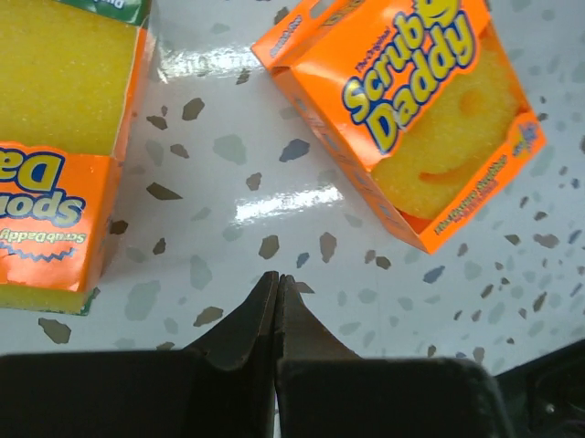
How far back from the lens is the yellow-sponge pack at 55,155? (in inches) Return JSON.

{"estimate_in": 4.6}

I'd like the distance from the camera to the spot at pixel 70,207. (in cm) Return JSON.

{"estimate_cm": 12.1}

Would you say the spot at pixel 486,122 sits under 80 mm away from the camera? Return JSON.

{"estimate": false}

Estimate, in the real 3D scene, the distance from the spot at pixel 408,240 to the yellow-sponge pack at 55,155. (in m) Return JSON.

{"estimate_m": 0.188}

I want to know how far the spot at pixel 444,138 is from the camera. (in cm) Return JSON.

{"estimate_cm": 19.3}

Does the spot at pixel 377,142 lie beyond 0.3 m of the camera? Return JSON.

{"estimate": false}

